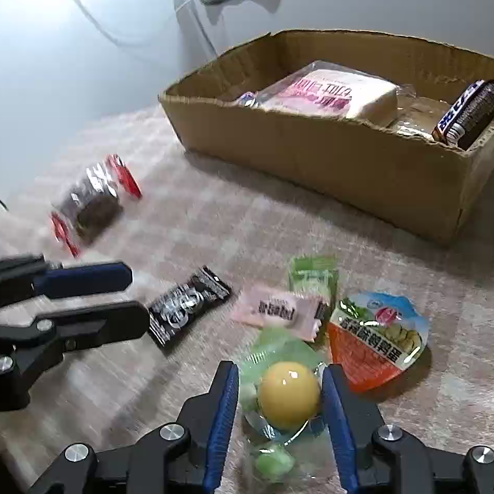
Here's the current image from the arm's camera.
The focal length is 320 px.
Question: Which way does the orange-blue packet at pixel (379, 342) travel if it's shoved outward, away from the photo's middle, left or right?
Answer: Right.

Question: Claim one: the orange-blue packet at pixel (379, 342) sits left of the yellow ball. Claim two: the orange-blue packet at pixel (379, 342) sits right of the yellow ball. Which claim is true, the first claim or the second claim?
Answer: The second claim.

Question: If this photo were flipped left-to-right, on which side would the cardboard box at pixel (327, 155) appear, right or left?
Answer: Left.

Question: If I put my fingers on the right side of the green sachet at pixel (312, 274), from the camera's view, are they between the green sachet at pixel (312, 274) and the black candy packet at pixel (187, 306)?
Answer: No.

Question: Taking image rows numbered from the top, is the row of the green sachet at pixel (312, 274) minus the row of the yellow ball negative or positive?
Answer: Negative.

